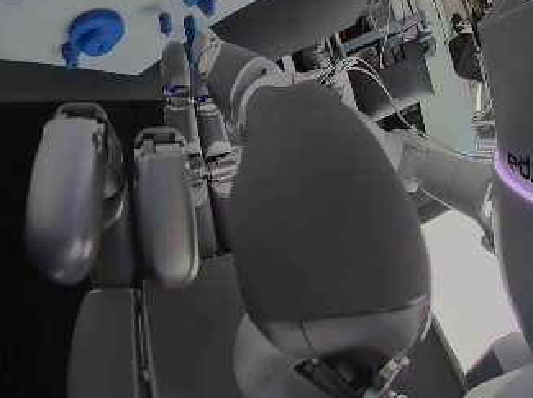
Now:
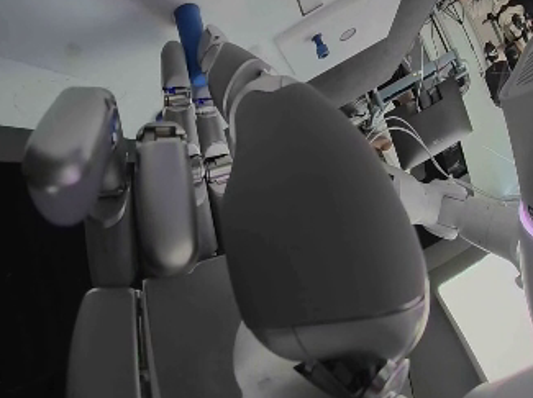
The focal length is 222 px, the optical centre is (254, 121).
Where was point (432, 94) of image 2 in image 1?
[395, 52]
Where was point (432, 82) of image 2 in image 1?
[396, 41]
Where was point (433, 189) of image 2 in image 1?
[395, 137]
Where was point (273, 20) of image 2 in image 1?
out of view
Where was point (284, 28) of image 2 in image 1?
out of view
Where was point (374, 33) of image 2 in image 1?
out of view
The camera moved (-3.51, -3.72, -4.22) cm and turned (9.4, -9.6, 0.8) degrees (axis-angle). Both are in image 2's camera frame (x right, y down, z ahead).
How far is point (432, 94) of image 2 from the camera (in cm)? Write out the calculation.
Match in image 1: (395, 52)
Lens distortion: too large to triangulate
Depth by eye ≈ 119.2 cm
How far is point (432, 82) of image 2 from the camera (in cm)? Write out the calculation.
Match in image 1: (396, 41)
Lens distortion: too large to triangulate
Depth by eye ≈ 121.6 cm
